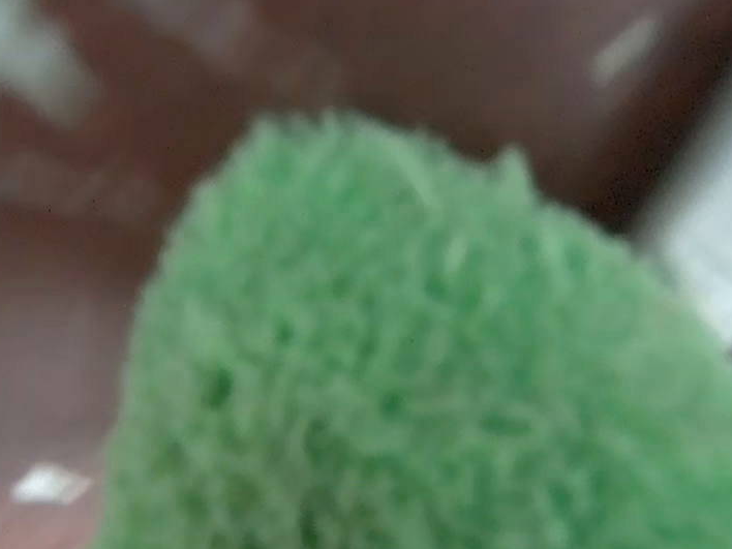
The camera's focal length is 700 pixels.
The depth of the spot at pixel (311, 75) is 46 mm.
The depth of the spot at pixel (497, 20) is 45 mm.
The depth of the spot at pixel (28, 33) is 43 mm.
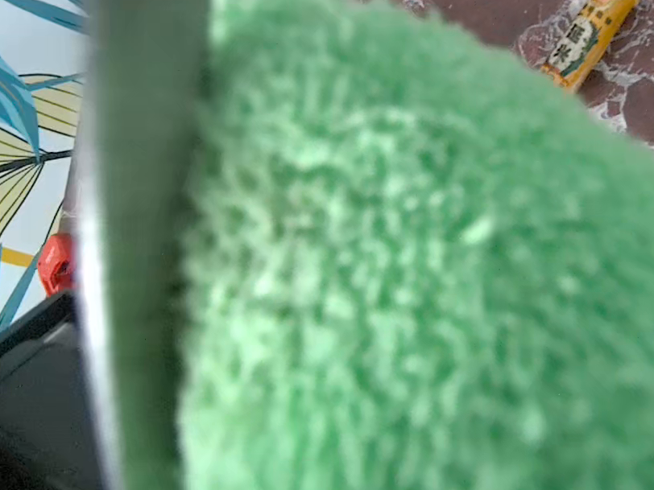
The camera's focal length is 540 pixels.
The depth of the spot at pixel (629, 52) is 252 mm.
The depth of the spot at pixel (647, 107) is 247 mm.
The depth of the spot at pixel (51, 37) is 714 mm.
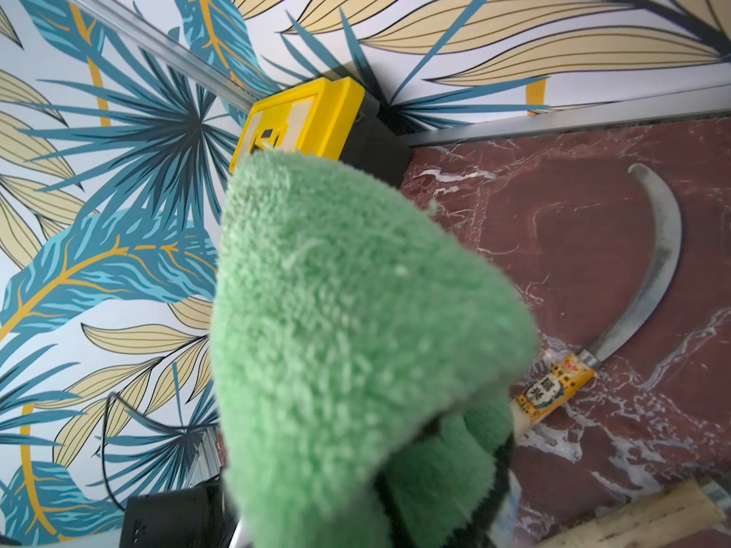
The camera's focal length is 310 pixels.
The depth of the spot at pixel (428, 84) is 416 mm.
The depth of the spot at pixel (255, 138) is 549 mm.
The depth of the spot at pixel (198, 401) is 749 mm.
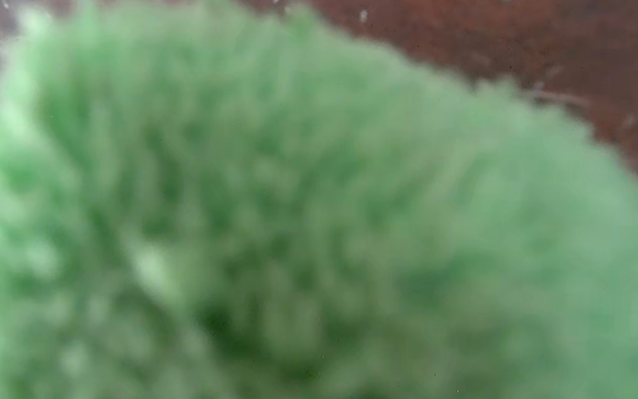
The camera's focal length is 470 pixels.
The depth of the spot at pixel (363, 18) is 79 mm.
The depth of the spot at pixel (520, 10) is 72 mm.
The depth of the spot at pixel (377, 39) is 80 mm.
